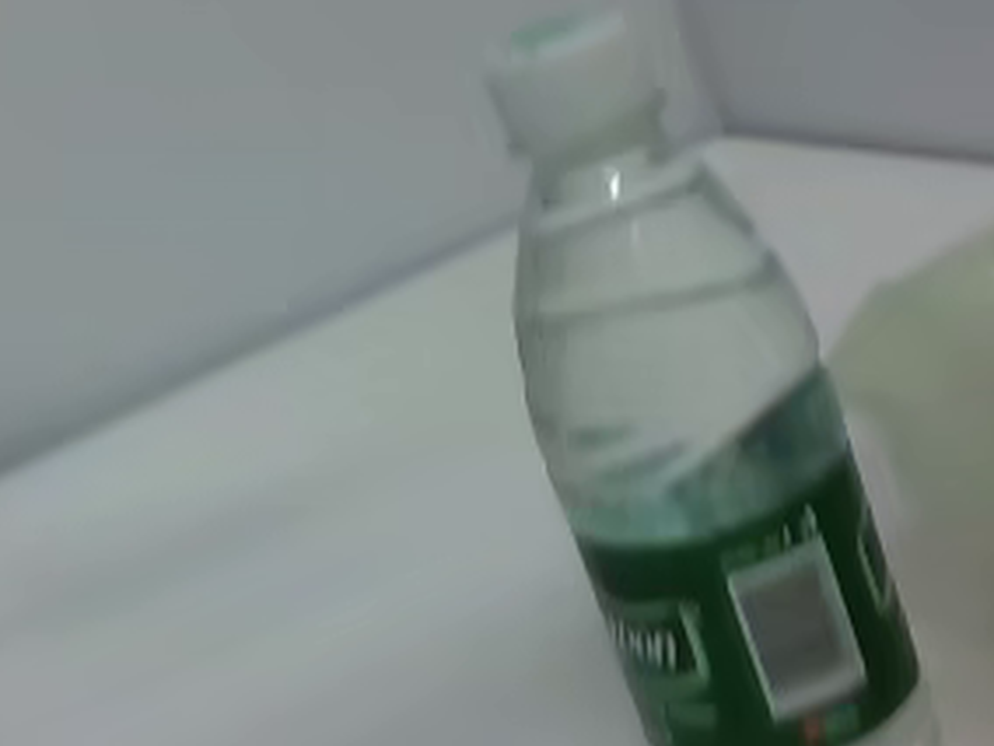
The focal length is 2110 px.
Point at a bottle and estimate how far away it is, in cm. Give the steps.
Pixel: (680, 387)
Endpoints: (560, 493), (835, 401)
Size in pixels = √((835 - 560)² + (493 - 401)²) = 290 px
Physical size ≈ 5.8 cm
Distance from the camera = focal length · physical size / size in pixels = 2110 · 5.8 / 290 = 42.2 cm
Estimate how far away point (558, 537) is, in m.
0.640
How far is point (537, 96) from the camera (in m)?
0.407
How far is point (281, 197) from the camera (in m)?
0.926
